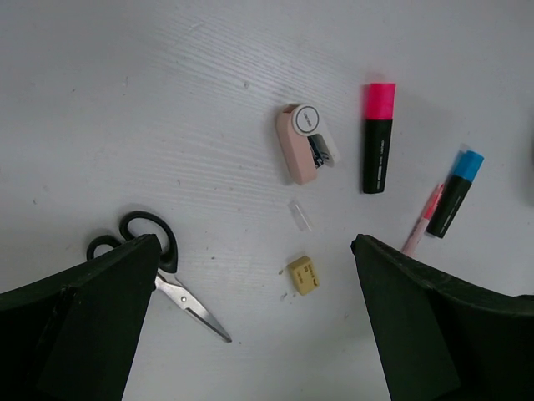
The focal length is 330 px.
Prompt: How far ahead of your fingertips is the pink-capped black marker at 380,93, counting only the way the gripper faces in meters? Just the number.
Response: 0.183

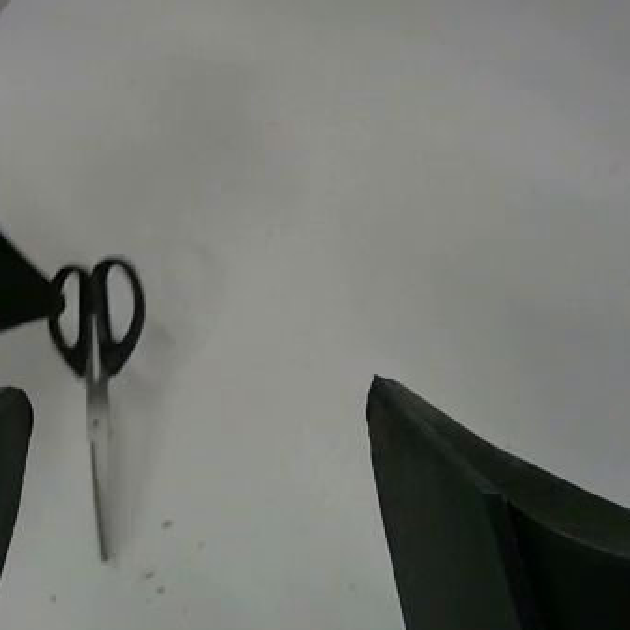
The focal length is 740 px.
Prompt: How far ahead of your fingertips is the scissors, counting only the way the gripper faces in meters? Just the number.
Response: 0.149

